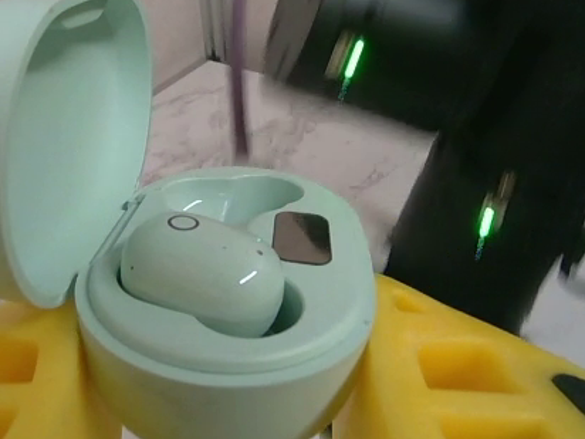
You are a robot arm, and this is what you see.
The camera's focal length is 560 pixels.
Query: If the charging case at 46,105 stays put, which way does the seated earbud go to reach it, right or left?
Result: Left.
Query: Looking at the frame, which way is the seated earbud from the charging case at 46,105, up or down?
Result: Down.
